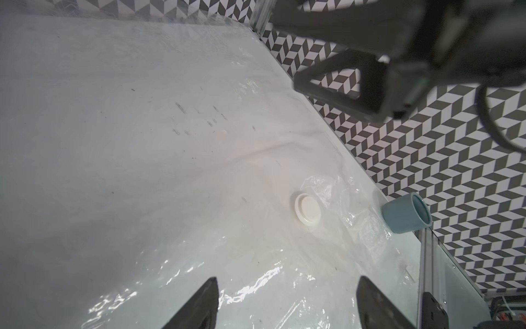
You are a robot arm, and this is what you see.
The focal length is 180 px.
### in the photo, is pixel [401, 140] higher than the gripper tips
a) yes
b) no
a)

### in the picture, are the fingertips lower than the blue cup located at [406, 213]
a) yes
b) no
a)

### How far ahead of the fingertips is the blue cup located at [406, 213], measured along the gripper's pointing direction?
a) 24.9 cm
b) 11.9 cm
a)

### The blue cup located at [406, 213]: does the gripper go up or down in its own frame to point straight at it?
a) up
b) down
b)

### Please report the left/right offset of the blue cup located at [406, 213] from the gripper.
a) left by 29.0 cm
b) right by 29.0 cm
b)

